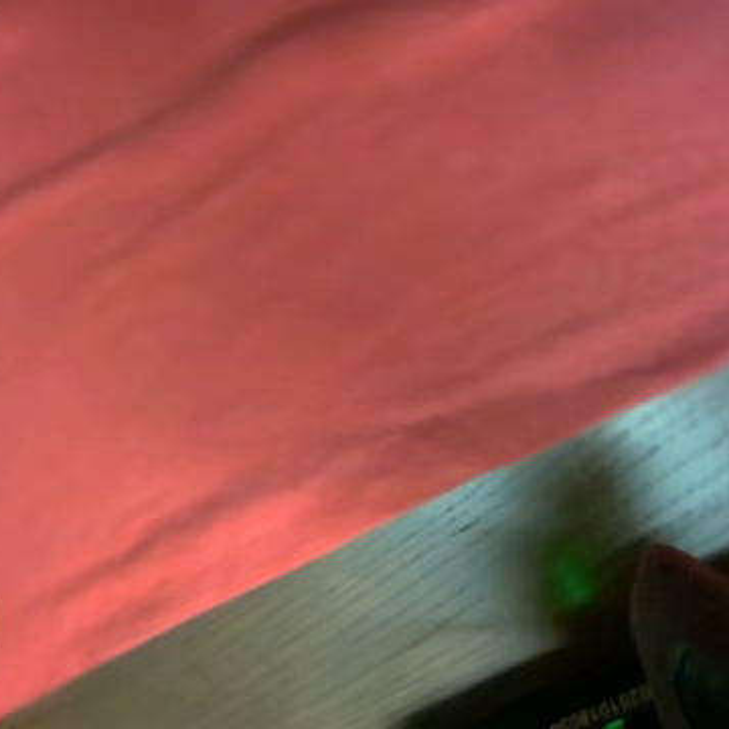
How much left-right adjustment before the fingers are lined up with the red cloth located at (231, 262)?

left: 2.4 centimeters

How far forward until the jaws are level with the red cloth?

13.1 centimeters

